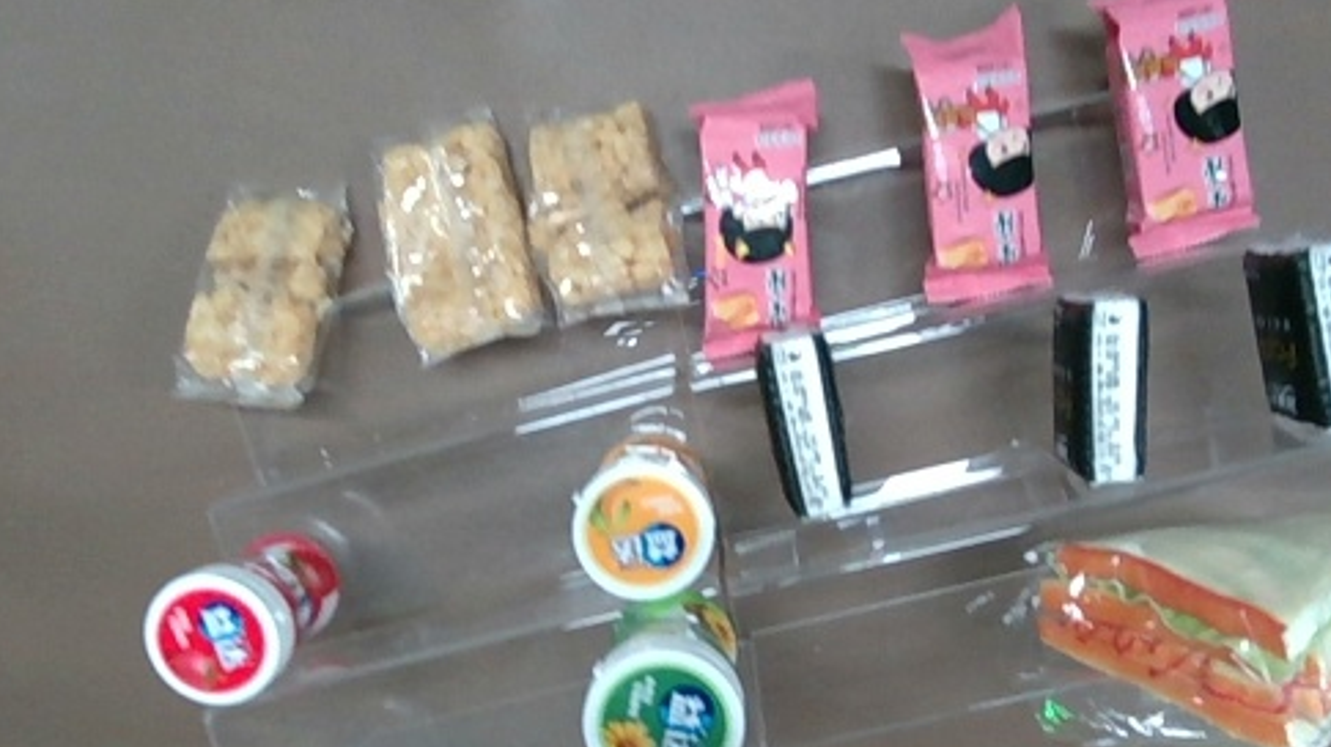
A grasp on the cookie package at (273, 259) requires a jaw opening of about six centimetres.
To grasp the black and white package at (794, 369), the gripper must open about three centimetres.
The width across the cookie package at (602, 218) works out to seven centimetres.
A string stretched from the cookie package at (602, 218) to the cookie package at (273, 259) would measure seventeen centimetres.
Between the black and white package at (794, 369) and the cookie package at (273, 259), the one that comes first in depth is the black and white package.
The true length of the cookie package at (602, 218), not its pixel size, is ten centimetres.
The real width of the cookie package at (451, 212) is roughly seven centimetres.
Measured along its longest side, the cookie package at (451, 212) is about eleven centimetres.
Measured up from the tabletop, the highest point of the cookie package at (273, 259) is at six centimetres.
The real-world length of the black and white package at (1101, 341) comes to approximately seven centimetres.
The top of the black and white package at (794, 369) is fourteen centimetres above the tabletop.
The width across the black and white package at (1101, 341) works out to three centimetres.
